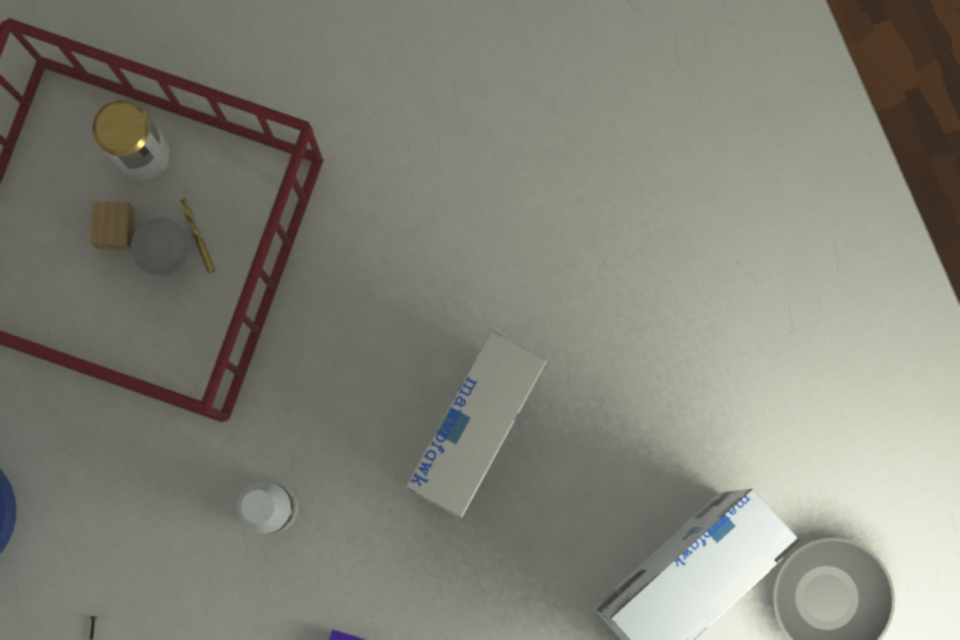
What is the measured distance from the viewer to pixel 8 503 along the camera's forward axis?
71.82 inches

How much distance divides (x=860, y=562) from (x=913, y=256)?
1.013 feet

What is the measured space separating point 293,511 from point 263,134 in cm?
37.6

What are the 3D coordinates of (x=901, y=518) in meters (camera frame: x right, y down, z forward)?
(0.413, 0.195, 1.866)

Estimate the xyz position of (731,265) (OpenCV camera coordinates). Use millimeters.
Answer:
(250, -54, 1891)

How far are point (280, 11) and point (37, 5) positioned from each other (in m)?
0.24

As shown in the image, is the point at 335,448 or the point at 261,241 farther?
the point at 335,448

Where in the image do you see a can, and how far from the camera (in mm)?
(131, 140), 1760 mm

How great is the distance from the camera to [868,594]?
184.6 centimetres

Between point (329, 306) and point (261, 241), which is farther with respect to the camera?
point (329, 306)

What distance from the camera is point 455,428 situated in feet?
5.42

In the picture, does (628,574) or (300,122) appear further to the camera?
(628,574)

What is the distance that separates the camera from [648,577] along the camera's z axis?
169.1 cm

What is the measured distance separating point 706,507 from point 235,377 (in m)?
0.47

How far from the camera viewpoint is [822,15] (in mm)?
1920

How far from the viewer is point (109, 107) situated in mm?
1763

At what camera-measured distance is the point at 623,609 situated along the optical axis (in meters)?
1.65

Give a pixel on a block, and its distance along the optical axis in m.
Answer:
(112, 225), 1.849 m

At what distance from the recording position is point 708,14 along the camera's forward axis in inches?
75.52
